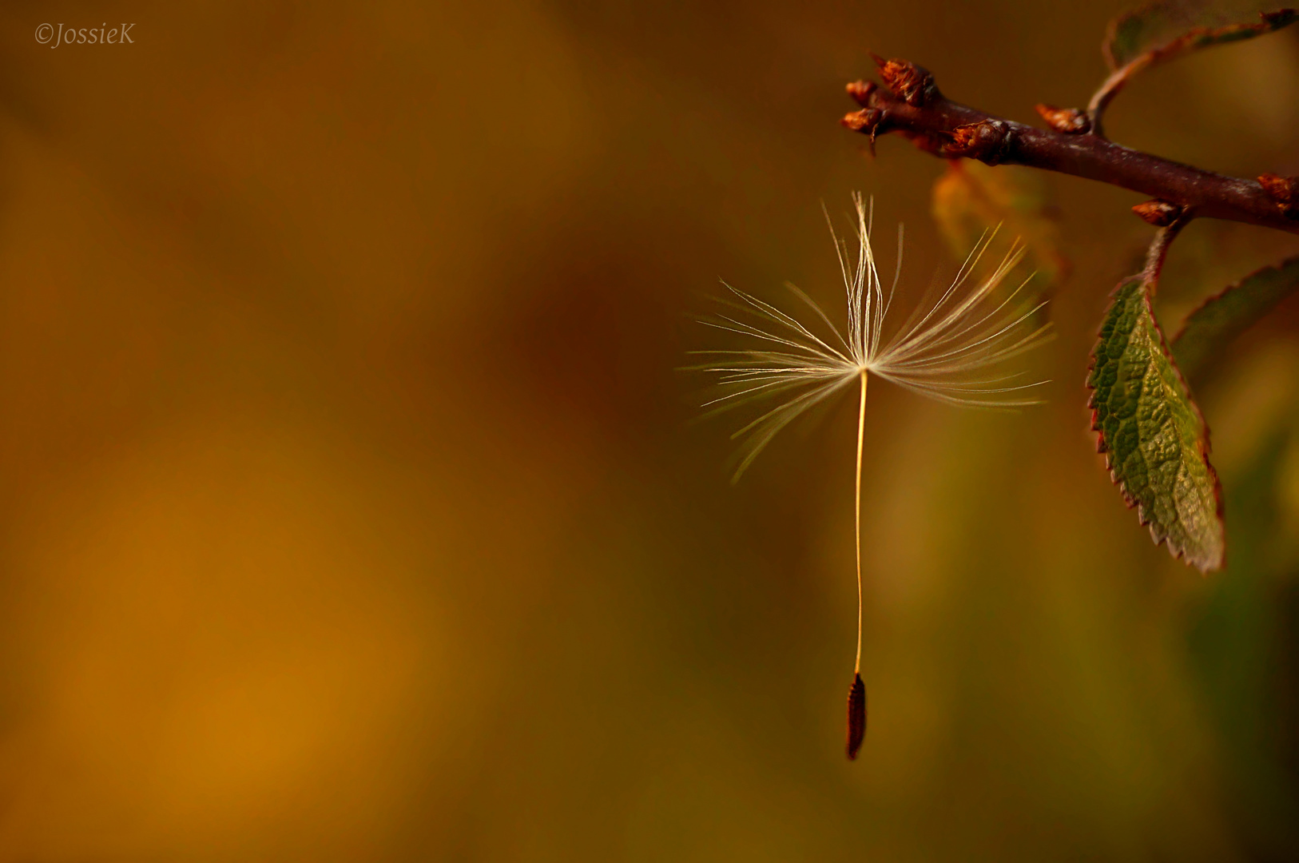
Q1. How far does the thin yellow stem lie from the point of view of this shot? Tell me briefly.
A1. That's 30 millimetres.

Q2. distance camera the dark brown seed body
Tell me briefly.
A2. 28 millimetres or so.

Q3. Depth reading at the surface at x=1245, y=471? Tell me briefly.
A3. Its depth is about 37 millimetres.

